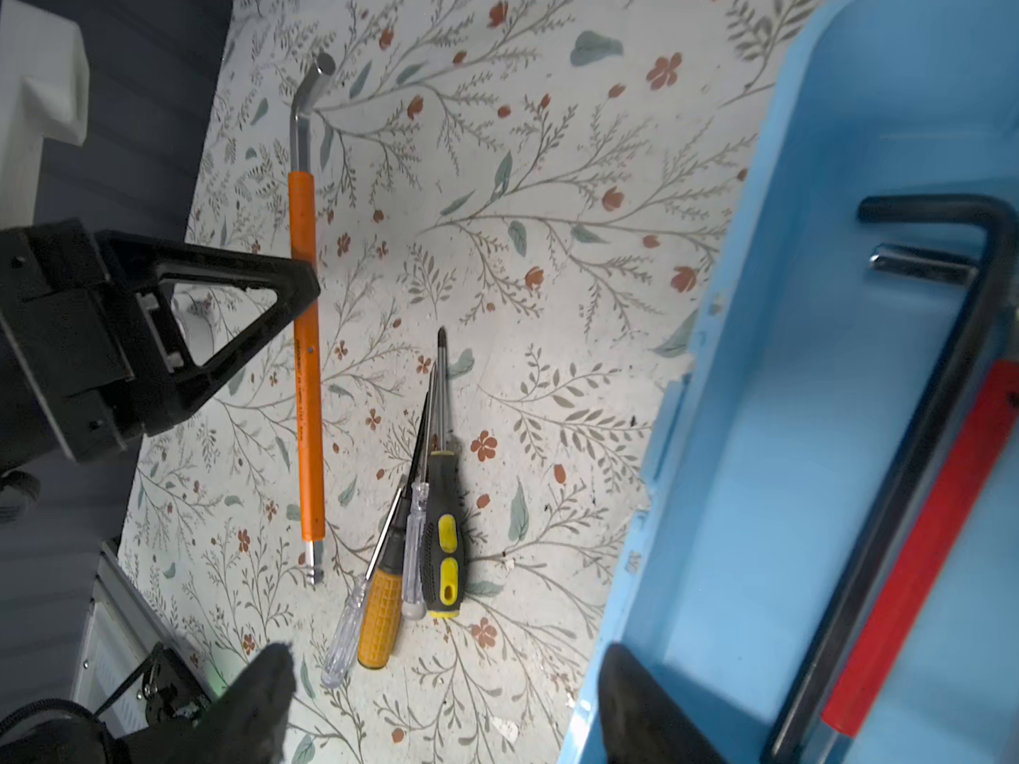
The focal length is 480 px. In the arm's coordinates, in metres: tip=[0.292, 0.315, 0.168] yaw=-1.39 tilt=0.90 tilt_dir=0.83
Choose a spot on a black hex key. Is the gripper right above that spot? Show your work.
Black hex key: at (895, 464)
Going straight down, the gripper lands at: (595, 602)
Gap right in the picture ≈ 0.087 m
Gap up in the picture ≈ 0.042 m
Picture right, in the arm's axes = (cos(yaw), sin(yaw)) = (cos(-1.39), sin(-1.39)) = (0.180, -0.984)
Picture up, in the arm's axes = (-sin(yaw), cos(yaw)) = (0.984, 0.180)
Move = gap right * picture right + gap up * picture up = 0.087 * (0.180, -0.984) + 0.042 * (0.984, 0.180) = (0.057, -0.078) m
Goal = tip + move = (0.292, 0.315) + (0.057, -0.078) = (0.349, 0.237) m
Distance to move = sqrt(0.057^2 + (-0.078)^2) = 0.097 m
Lined up (within 0.02 m)? 0.097 >= 0.02, so no
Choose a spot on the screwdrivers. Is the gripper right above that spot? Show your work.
Screwdrivers: at (415, 545)
Going straight down, the gripper lands at: (595, 602)
Gap right in the picture ≈ -0.122 m
Gap up in the picture ≈ 0.010 m
Picture right, in the arm's axes = (cos(yaw), sin(yaw)) = (cos(-1.39), sin(-1.39)) = (0.180, -0.984)
Picture up, in the arm's axes = (-sin(yaw), cos(yaw)) = (0.984, 0.180)
Move = gap right * picture right + gap up * picture up = -0.122 * (0.180, -0.984) + 0.010 * (0.984, 0.180) = (-0.012, 0.122) m
Goal = tip + move = (0.292, 0.315) + (-0.012, 0.122) = (0.280, 0.437) m
Distance to move = sqrt((-0.012)^2 + 0.122^2) = 0.123 m
Lined up (within 0.02 m)? 0.123 >= 0.02, so no
